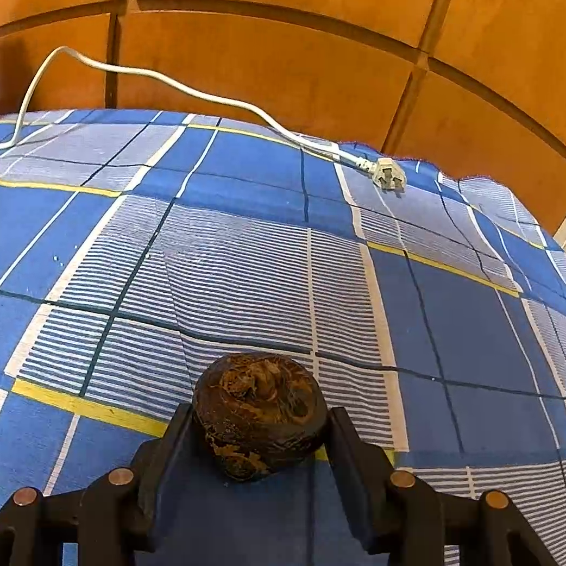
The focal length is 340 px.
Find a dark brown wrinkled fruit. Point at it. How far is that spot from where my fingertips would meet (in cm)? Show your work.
Where the fingertips would meet: at (264, 417), depth ~ 12.9 cm
Dark brown wrinkled fruit: at (261, 415), depth ~ 10.1 cm
Forward = object depth - fingertip depth = 10.1 - 12.9 = -2.8 cm
Right of the fingertips ~ -0.1 cm
Down from the fingertips ~ -0.8 cm
Straight-line distance = sqrt(forward**2 + right**2 + down**2) = sqrt((-2.8)**2 + (-0.1)**2 + (-0.8)**2) = 2.9 cm
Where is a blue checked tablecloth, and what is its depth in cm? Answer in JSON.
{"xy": [241, 271], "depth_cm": 18.2}
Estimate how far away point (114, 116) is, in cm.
31.4
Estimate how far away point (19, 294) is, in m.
0.140
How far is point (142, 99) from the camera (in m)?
0.349
